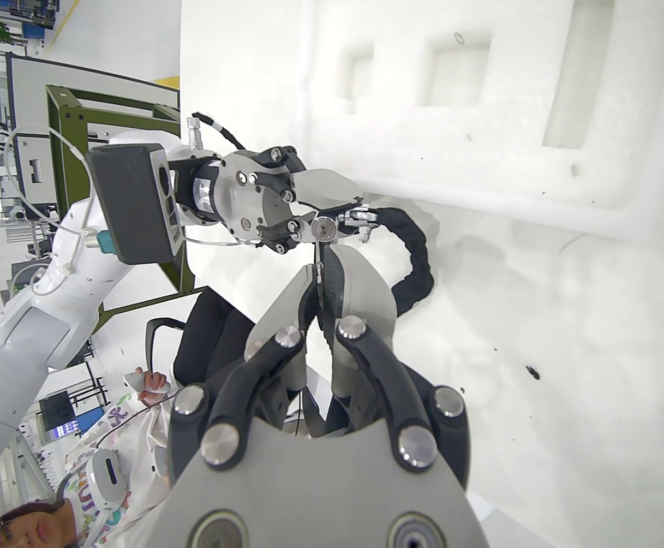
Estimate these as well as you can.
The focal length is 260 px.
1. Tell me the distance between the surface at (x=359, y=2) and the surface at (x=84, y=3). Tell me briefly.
About 184.4 inches, straight-line.
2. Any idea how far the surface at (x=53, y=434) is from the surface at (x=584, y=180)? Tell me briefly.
approx 266.8 inches
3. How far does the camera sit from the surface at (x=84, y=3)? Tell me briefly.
I'd estimate 96.5 inches.
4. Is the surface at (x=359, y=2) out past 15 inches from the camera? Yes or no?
No.
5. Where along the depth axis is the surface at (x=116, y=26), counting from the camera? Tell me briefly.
79.6 inches, roughly.
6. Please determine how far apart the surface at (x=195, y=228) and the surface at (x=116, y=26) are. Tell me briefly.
I get 120.6 inches.
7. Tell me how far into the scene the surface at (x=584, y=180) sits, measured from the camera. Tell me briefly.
Roughly 6.2 inches from the viewpoint.
